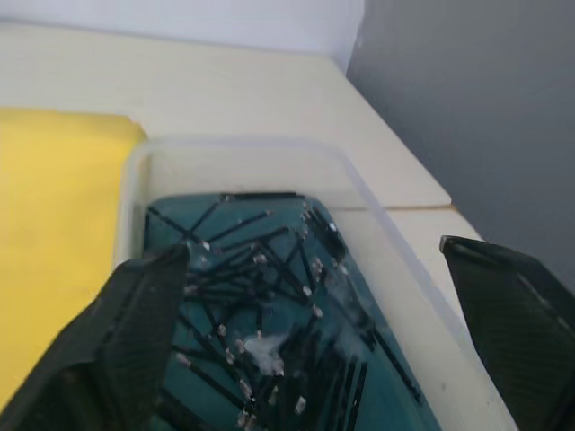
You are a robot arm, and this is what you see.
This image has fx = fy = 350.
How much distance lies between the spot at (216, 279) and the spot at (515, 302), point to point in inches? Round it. Roughly 6 inches.
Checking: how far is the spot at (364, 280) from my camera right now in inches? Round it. I'd say 9 inches.
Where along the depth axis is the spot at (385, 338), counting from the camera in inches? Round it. Its depth is about 8 inches.
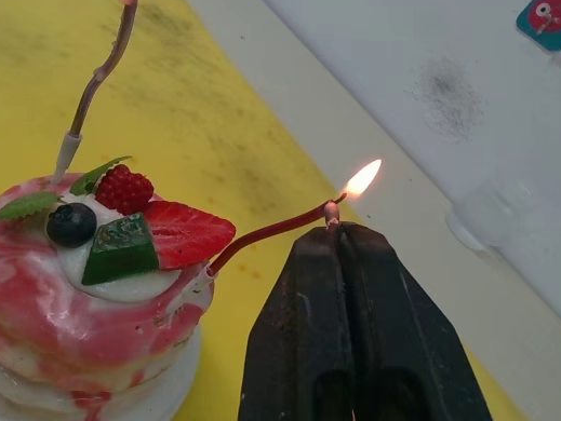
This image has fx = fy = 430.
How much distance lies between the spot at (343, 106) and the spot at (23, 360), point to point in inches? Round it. Roughly 21 inches.
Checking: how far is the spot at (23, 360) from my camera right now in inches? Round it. I'd say 5 inches.
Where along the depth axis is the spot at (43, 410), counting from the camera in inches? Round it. Its depth is about 6 inches.
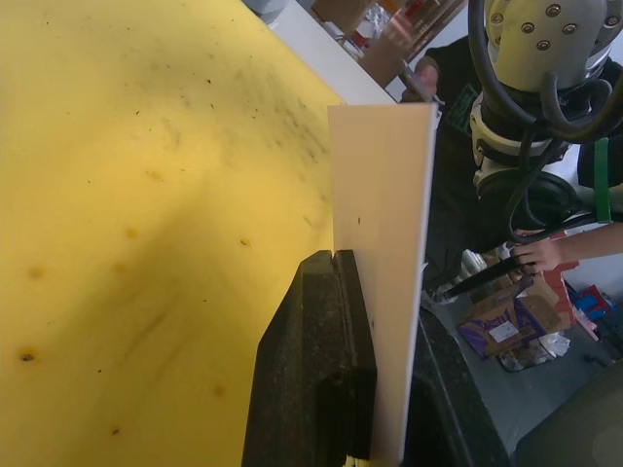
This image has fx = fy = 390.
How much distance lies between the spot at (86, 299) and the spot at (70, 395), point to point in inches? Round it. Roughly 1 inch.
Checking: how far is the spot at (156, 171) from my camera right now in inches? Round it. I'd say 6 inches.
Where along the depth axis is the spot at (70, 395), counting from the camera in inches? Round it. Its depth is about 4 inches.
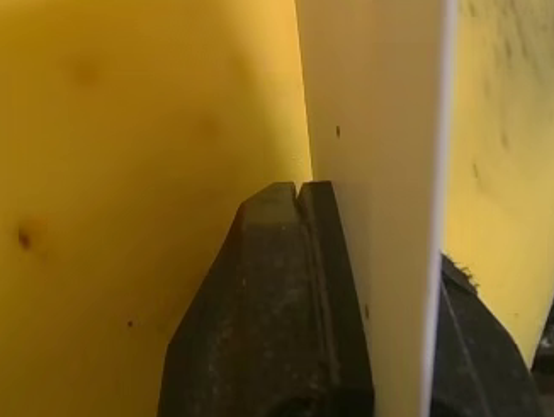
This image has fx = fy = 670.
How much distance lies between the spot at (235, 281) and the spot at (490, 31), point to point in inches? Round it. Roughly 7 inches.
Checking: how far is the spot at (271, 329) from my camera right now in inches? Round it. I'd say 3 inches.
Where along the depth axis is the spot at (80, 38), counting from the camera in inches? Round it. Its depth is about 3 inches.
